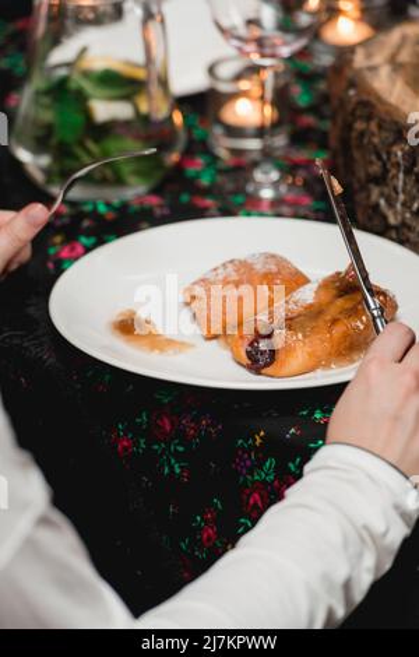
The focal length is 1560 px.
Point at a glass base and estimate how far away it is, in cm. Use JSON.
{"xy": [259, 190], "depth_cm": 132.8}
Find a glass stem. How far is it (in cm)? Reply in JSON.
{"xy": [266, 162], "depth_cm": 134.8}
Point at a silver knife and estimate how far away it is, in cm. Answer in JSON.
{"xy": [354, 249], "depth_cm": 105.7}
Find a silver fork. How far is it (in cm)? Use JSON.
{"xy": [90, 169], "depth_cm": 128.6}
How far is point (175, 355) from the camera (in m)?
1.088
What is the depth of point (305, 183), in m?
1.340
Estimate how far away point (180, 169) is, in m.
1.380
